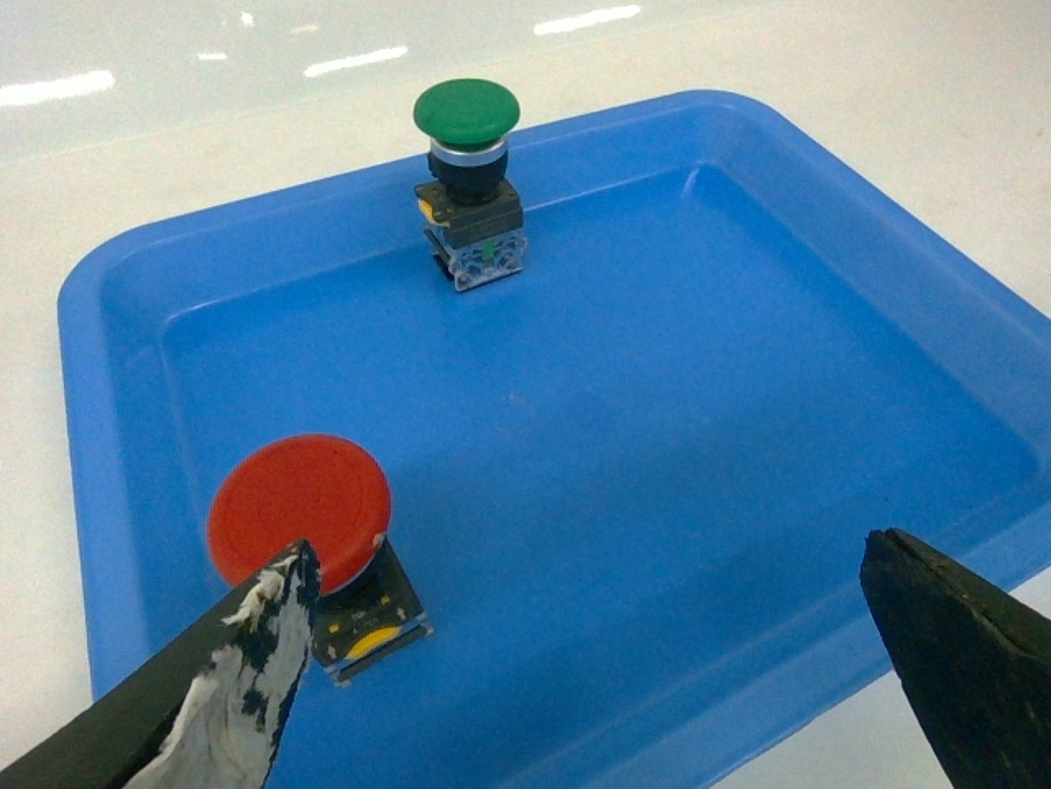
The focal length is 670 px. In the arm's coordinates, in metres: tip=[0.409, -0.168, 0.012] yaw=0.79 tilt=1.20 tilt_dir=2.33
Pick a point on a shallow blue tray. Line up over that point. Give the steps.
Shallow blue tray: pixel (133, 428)
Going straight down, the gripper lands at: (547, 720)
Offset right in the picture ≈ -0.130 m
Offset up in the picture ≈ 0.083 m
Picture right, in the arm's axes = (cos(yaw), sin(yaw)) = (cos(0.79), sin(0.79)) = (0.704, 0.710)
Picture up, in the arm's axes = (-sin(yaw), cos(yaw)) = (-0.710, 0.704)
Move = offset right × picture right + offset up × picture up = -0.130 × (0.704, 0.710) + 0.083 × (-0.710, 0.704) = (-0.150, -0.034) m
Target = tip + move = (0.409, -0.168) + (-0.150, -0.034) = (0.259, -0.202) m
Distance to move = √((-0.150)² + (-0.034)²) = 0.154 m
Lined up before moving (within 0.02 m)? 0.154 ≥ 0.02, so no
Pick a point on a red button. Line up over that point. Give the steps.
Red button: pixel (299, 512)
Going straight down, the gripper lands at: (547, 720)
Offset right in the picture ≈ -0.056 m
Offset up in the picture ≈ 0.025 m
Picture right, in the arm's axes = (cos(yaw), sin(yaw)) = (cos(0.79), sin(0.79)) = (0.704, 0.710)
Picture up, in the arm's axes = (-sin(yaw), cos(yaw)) = (-0.710, 0.704)
Move = offset right × picture right + offset up × picture up = -0.056 × (0.704, 0.710) + 0.025 × (-0.710, 0.704) = (-0.057, -0.022) m
Target = tip + move = (0.409, -0.168) + (-0.057, -0.022) = (0.352, -0.190) m
Distance to move = √((-0.057)² + (-0.022)²) = 0.061 m
Lined up before moving (within 0.02 m)? 0.061 ≥ 0.02, so no
